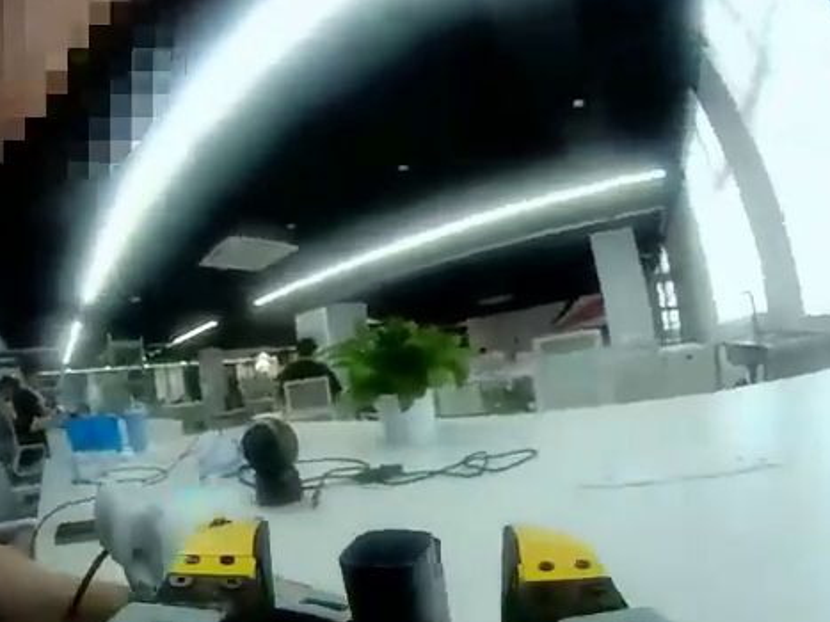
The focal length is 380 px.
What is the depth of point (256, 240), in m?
3.601
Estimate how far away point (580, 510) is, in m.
0.376
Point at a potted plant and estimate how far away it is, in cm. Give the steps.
Position in the image: (393, 361)
Endpoints: (363, 408), (449, 333)
Span in pixels = √((449 - 363)² + (408 - 333)²) = 114 px
Actual span ≈ 28.0 cm
Distance = focal length × actual span / span in pixels = 380 × 28.0 / 114 = 93.3 cm
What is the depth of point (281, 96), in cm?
197.1
